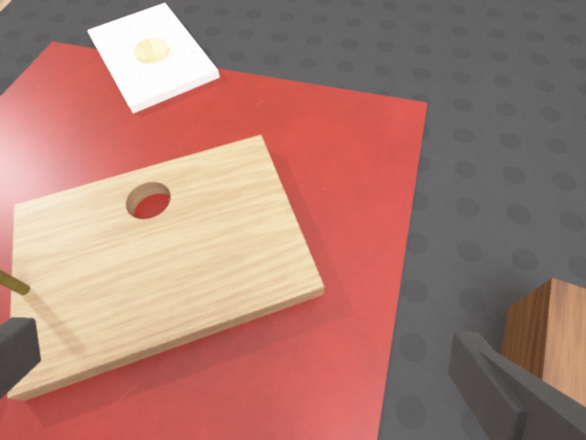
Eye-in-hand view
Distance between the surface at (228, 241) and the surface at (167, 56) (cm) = 25
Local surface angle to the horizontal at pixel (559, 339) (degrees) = 0
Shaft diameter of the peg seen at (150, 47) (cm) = 4
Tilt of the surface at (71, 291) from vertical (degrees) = 90
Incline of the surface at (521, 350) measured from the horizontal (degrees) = 90
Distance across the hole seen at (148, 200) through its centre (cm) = 4
